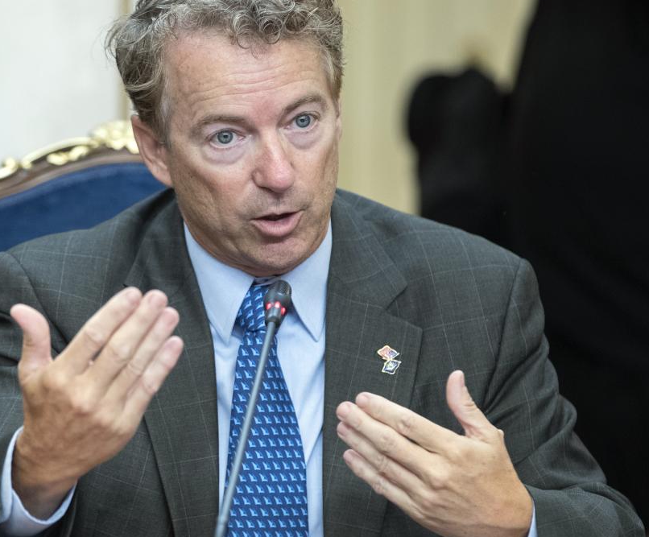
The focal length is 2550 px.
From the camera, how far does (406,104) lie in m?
8.28

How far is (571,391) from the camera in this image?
5909mm

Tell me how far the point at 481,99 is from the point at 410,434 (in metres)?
4.30

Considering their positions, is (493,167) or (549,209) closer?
(549,209)

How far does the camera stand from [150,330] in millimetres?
3322

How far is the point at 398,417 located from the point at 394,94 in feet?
21.7

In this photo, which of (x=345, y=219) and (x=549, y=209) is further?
(x=549, y=209)

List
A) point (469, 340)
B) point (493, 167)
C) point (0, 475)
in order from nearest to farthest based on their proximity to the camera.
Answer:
point (0, 475)
point (469, 340)
point (493, 167)

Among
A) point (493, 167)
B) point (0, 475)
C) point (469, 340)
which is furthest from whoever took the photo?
point (493, 167)

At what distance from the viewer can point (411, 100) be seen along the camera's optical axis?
8.08 meters

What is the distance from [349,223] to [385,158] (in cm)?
550

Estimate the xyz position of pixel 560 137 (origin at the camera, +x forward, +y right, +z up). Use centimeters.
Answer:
(583, 54, 30)

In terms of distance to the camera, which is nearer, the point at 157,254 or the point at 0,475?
the point at 0,475

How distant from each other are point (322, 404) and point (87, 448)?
87 centimetres

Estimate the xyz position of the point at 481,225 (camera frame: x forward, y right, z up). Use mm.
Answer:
(7184, 444, 123)

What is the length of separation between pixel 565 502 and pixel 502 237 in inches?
129

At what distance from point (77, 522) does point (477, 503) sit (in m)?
0.81

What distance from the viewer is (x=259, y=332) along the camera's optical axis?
4.19m

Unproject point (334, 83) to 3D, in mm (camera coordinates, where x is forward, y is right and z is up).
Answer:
(4295, 17, 313)

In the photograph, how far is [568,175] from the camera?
19.1 feet

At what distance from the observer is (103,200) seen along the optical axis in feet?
17.0

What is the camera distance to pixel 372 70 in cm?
994

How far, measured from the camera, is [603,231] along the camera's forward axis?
5.71 metres
